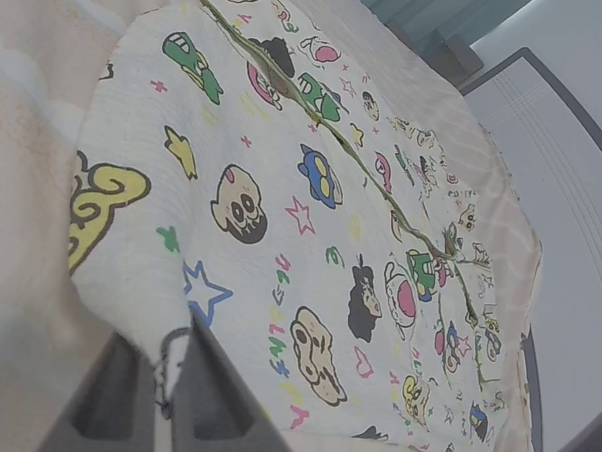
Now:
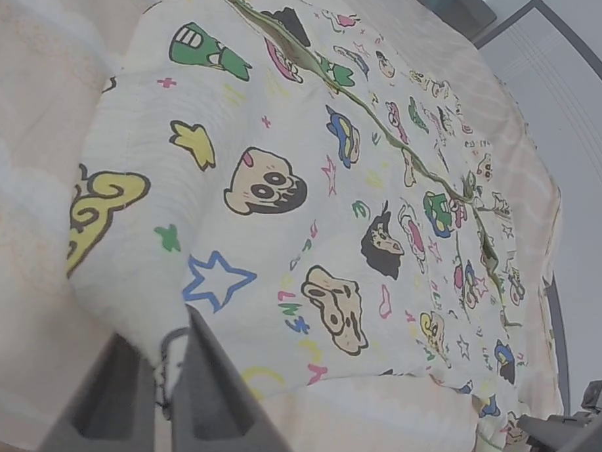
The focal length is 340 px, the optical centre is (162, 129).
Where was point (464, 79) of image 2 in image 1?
[449, 128]
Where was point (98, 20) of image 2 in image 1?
[45, 60]
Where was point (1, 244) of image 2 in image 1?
out of view
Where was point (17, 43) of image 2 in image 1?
out of view
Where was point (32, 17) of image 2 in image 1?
out of view
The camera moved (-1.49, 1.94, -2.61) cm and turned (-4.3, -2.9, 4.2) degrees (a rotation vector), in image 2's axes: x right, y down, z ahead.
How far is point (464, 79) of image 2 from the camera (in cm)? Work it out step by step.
Match in image 1: (449, 128)
Lens distortion: too large to triangulate
Depth by eye ≈ 64.6 cm
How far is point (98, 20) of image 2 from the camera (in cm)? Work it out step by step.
Match in image 1: (45, 60)
Lens distortion: small
With the camera's turn undone = (45, 60) rotated by (4.3, 2.9, -4.2) degrees = (56, 43)
Disparity in x = 56 − 98 = -42 px
Pixels from centre = 56 − 162 = -106 px
Depth = (focal length × move right − pixels from centre × move ahead) / disparity = (340 × (-1.49) − (-106) × (-2.61)) / (-42) = (-506.6 − 276.66) / (-42) = -783.26 / (-42) = 18.6 cm
